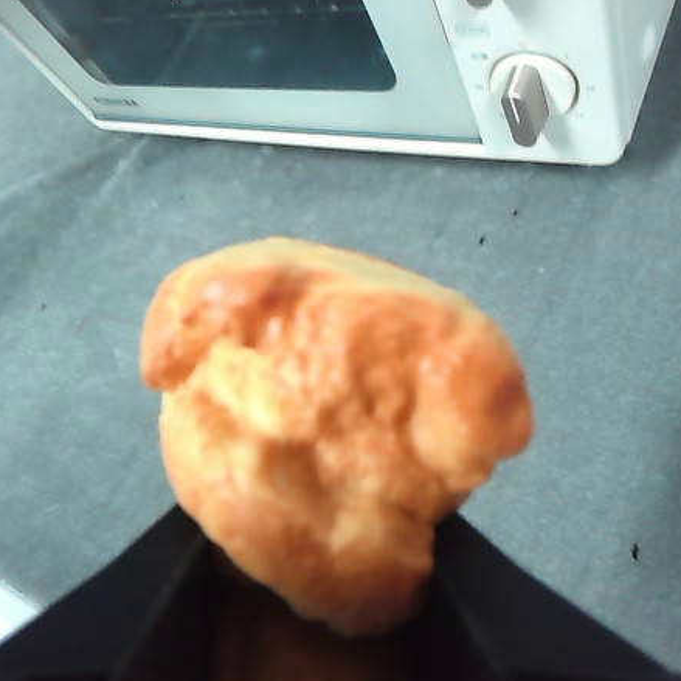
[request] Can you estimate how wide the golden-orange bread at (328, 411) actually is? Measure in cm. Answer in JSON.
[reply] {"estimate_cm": 4.6}
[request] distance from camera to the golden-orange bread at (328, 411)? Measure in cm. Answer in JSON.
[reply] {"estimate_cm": 8.0}
